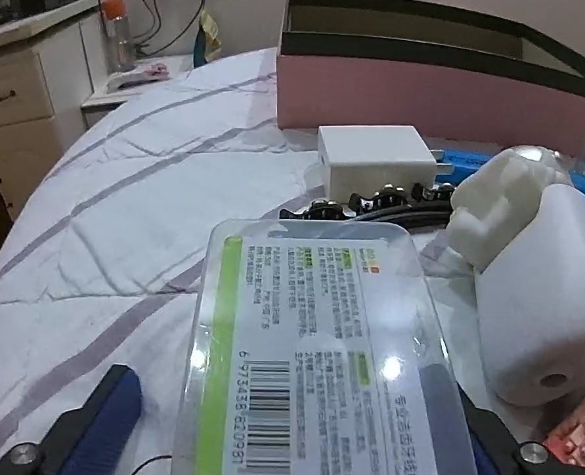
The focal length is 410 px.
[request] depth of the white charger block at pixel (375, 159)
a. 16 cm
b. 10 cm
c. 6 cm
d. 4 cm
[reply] a.
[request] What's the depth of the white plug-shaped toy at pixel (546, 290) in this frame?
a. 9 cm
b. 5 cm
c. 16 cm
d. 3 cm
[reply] a.
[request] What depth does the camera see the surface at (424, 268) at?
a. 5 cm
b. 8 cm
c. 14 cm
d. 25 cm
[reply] c.
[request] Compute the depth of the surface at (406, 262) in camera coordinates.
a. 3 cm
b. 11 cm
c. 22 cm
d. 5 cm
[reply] b.
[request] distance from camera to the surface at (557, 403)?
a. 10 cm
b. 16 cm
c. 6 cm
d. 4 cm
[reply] a.
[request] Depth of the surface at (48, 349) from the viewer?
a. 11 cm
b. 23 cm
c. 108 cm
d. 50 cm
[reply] a.
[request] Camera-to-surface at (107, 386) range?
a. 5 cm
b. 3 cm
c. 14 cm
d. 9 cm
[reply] d.
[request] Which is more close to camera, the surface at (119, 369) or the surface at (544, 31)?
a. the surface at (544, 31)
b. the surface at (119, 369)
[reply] b.
